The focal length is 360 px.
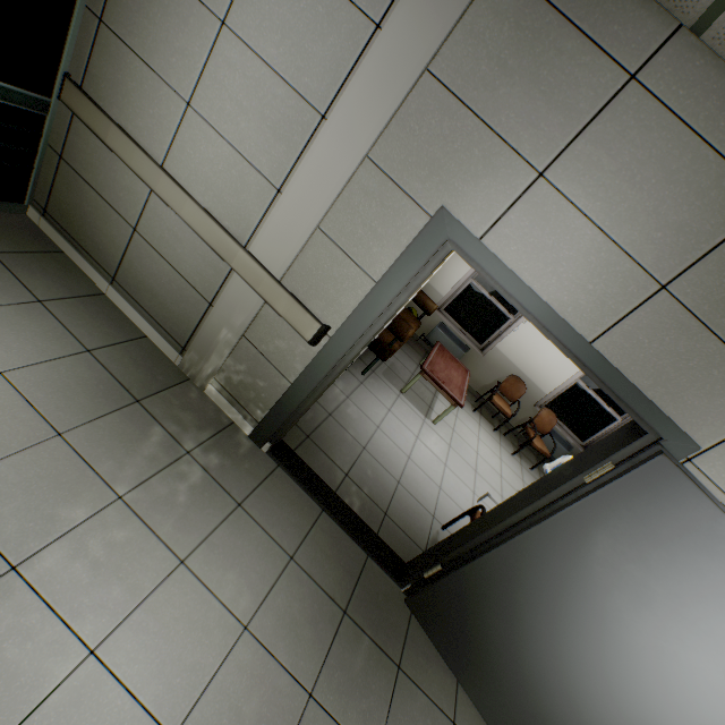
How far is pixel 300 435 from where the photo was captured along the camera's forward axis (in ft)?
10.9

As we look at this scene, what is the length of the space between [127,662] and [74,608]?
0.33m

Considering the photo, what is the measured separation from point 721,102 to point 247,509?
3.25 metres

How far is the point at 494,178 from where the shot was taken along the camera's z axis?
1.88 meters

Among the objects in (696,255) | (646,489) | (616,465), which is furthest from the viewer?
(616,465)

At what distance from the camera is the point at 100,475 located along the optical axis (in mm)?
2043

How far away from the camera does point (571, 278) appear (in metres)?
1.89

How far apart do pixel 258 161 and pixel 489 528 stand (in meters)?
2.82

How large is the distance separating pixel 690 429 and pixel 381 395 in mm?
3262

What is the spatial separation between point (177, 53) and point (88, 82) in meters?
0.79

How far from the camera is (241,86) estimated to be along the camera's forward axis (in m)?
2.16

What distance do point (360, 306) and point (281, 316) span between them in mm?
570

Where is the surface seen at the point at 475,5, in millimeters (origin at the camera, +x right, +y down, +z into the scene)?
(530, -1682, 1706)

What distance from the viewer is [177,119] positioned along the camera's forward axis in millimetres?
2357

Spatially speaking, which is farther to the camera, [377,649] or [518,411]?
[518,411]

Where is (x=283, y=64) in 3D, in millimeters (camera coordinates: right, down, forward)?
(-445, -1687, 2049)

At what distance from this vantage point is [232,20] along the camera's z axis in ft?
6.81

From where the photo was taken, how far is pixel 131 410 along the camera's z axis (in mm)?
2430

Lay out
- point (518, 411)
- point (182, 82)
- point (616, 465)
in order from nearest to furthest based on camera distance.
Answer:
point (616, 465) < point (182, 82) < point (518, 411)

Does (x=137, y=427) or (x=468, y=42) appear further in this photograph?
(x=137, y=427)

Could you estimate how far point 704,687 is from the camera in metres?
1.87

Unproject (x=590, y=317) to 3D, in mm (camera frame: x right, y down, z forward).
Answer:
(1203, -236, 1910)

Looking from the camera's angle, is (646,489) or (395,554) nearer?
(646,489)
